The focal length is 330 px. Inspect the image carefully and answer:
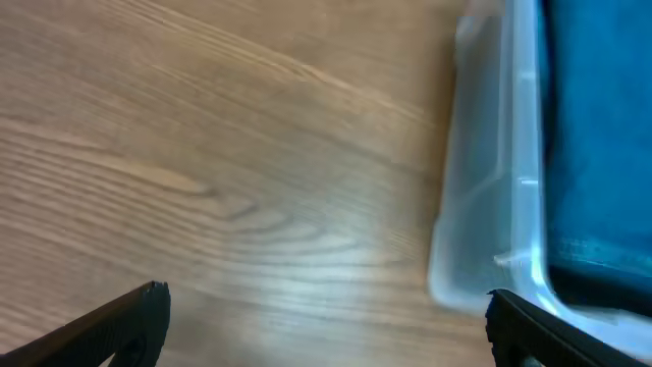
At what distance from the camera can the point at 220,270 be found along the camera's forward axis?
25.5 cm

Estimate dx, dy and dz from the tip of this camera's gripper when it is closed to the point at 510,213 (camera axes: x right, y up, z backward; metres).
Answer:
(0.106, 0.017, -0.095)

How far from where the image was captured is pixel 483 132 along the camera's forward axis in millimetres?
269

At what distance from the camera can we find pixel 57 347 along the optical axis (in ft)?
0.19

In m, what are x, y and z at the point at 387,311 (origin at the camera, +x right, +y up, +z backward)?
(0.049, -0.105, -0.272)

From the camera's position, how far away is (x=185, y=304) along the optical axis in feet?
0.79

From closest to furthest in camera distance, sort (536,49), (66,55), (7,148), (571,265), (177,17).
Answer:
(571,265) → (536,49) → (7,148) → (66,55) → (177,17)

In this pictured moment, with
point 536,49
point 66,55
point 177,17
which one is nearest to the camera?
point 536,49

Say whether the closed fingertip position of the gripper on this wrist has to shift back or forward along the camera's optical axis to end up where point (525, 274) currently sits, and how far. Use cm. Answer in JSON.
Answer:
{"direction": "forward", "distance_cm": 7.2}

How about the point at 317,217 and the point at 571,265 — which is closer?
the point at 571,265

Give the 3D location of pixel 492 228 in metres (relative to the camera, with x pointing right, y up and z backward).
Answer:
(0.108, -0.029, -0.217)

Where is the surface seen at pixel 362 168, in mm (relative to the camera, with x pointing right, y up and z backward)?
(32, 15, -313)

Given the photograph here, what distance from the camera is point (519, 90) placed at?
0.21m

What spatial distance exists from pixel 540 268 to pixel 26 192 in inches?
13.56

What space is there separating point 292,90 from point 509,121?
0.20 meters

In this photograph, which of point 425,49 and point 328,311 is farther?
point 425,49

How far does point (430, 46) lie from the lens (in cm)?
39.2

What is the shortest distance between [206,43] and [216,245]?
20.1 cm

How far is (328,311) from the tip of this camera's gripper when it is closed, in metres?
0.18

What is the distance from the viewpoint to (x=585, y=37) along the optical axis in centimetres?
24.2

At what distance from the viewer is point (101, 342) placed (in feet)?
0.22

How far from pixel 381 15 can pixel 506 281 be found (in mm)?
332

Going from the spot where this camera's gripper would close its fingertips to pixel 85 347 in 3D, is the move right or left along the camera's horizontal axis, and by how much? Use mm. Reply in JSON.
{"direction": "left", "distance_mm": 46}

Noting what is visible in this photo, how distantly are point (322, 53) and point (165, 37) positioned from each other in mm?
155

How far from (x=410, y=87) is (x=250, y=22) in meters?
0.18

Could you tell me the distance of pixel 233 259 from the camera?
26.0cm

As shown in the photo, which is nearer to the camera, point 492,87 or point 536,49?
point 536,49
